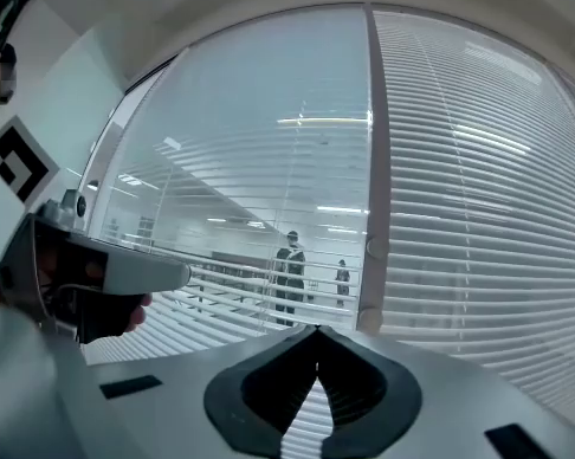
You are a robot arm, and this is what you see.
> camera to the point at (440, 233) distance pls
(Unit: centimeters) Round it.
The camera is 26 centimeters from the point at (440, 233).
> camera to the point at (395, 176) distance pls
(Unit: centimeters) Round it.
The camera is 30 centimeters from the point at (395, 176).
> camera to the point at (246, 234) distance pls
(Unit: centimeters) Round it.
The camera is 40 centimeters from the point at (246, 234).
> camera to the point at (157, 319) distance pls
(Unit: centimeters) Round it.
The camera is 41 centimeters from the point at (157, 319).
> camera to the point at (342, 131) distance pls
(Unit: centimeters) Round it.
The camera is 38 centimeters from the point at (342, 131).
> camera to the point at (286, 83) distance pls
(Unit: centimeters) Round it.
The camera is 48 centimeters from the point at (286, 83).
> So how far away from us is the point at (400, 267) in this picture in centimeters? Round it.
Roughly 27 centimeters from the viewpoint.
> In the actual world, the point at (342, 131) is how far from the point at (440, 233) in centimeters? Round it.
approx 31 centimeters
